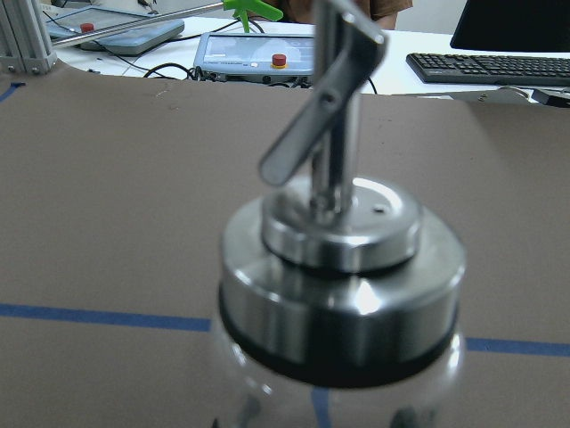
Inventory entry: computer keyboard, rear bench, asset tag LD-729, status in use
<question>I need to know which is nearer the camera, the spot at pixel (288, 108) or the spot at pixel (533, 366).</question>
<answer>Looking at the spot at pixel (288, 108) and the spot at pixel (533, 366), the camera sits closer to the spot at pixel (533, 366).</answer>
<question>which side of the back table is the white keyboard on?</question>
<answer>Right side, but the keyboard is black</answer>
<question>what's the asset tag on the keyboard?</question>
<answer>The keyboard's asset tag is LD-729.</answer>
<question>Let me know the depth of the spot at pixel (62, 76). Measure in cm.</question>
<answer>The spot at pixel (62, 76) appears at a camera distance of 56.6 centimeters.</answer>
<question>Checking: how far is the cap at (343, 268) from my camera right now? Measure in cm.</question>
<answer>From the viewpoint of this photo, the cap at (343, 268) is 16.2 centimeters away.</answer>
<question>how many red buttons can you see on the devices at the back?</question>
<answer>There are two red buttons visible.</answer>
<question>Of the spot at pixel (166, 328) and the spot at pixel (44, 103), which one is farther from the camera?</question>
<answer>Of the spot at pixel (44, 103) and the spot at pixel (166, 328), the more distant from the viewpoint is the spot at pixel (44, 103).</answer>
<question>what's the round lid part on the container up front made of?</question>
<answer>Shiny metal, looks like steel</answer>
